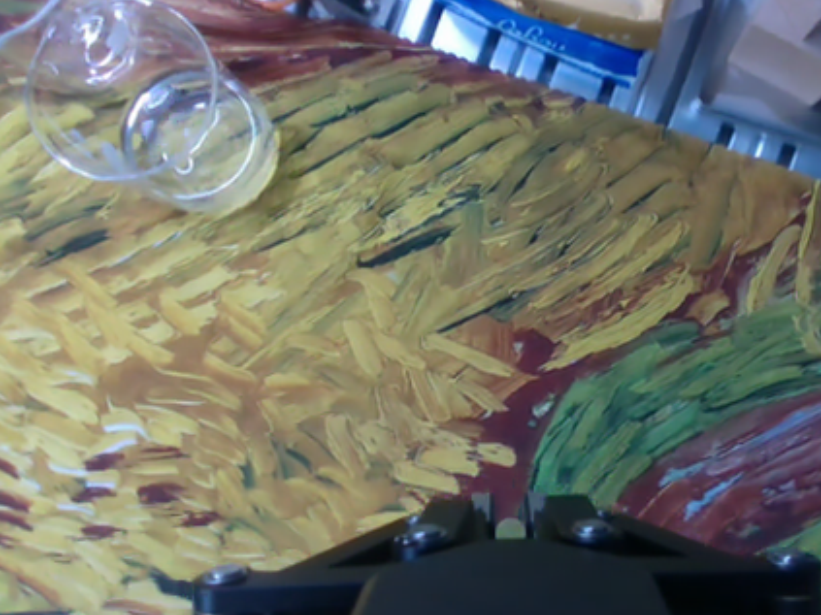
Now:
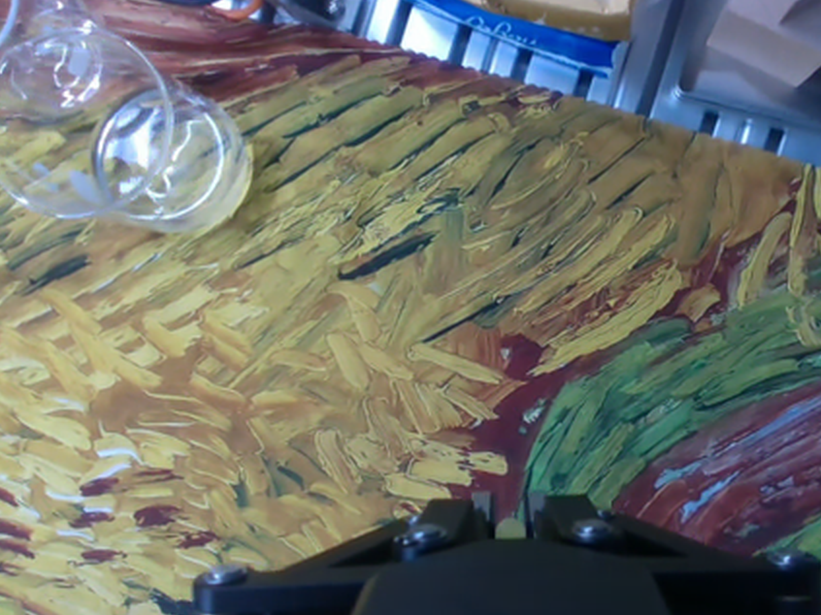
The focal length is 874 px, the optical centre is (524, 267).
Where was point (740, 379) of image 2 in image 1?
[746, 383]
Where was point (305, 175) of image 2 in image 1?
[330, 164]
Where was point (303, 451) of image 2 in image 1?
[313, 434]
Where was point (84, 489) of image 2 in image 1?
[88, 464]
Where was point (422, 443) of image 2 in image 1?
[432, 431]
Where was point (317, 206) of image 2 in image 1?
[340, 194]
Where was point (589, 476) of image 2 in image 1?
[595, 471]
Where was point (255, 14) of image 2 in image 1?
[290, 6]
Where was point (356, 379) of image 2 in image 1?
[369, 365]
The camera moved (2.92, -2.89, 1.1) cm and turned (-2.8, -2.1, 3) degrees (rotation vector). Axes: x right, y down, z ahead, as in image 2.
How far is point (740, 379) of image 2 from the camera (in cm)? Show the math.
Same point in image 1: (746, 383)
Lens distortion: small
With the camera's turn undone = (746, 383) rotated by (2.8, 2.1, -3) degrees = (784, 328)
Disparity in y = 328 − 379 = -51 px
Pixels from centre = 328 − 267 = 61 px
Depth = (focal length × move down − pixels from centre × move ahead) / disparity = (874 × (-2.89) − 61 × 1.1) / (-51) = (-2525.86 − 67.1) / (-51) = -2592.96 / (-51) = 50.8 cm
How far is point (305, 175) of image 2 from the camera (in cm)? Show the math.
Same point in image 1: (330, 164)
Lens distortion: small
With the camera's turn undone = (330, 164) rotated by (2.8, 2.1, -3) degrees = (356, 131)
Disparity in x = 356 − 305 = 51 px
Pixels from centre = 356 − 524 = -168 px
Depth = (focal length × move right − pixels from centre × move ahead) / disparity = (874 × 2.92 − (-168) × 1.1) / 51 = (2552.08 − (-184.8)) / 51 = 2736.88 / 51 = 53.7 cm
